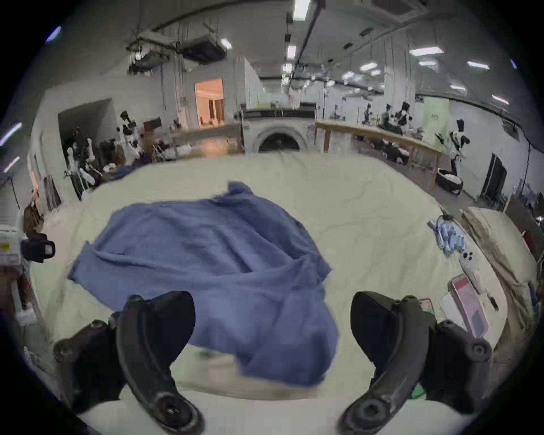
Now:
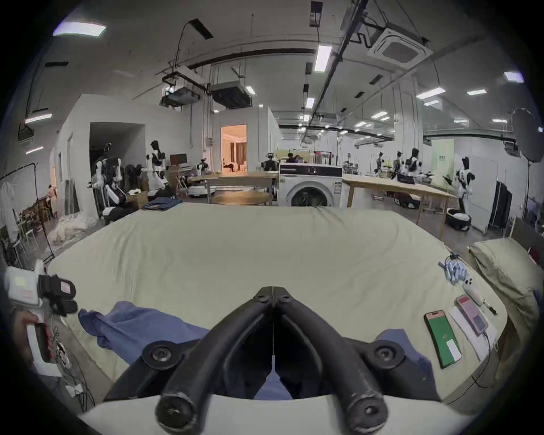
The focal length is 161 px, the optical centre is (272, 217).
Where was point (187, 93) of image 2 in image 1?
[155, 56]
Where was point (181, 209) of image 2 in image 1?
[138, 173]
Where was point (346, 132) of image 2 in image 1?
[333, 83]
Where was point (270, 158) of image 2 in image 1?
[243, 108]
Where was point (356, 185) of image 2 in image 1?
[332, 130]
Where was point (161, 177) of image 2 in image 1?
[135, 146]
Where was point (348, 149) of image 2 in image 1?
[335, 101]
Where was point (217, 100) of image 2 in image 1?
[188, 58]
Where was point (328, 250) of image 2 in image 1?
[270, 197]
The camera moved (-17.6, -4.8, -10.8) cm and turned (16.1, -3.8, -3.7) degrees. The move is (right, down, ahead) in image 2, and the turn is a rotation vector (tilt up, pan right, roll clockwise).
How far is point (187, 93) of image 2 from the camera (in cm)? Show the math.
Same point in image 1: (155, 56)
Lens distortion: too large to triangulate
Depth by eye ≈ 382.3 cm
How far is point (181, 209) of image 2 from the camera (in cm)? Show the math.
Same point in image 1: (138, 173)
Lens distortion: too large to triangulate
Depth by eye ≈ 100.9 cm
